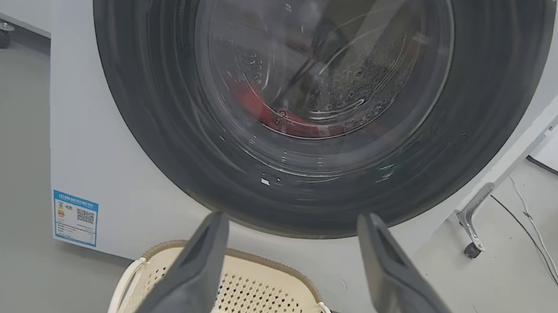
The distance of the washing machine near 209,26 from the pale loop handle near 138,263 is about 29.8 cm.
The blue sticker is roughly 6.7 cm across.
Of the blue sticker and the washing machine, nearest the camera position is the washing machine.
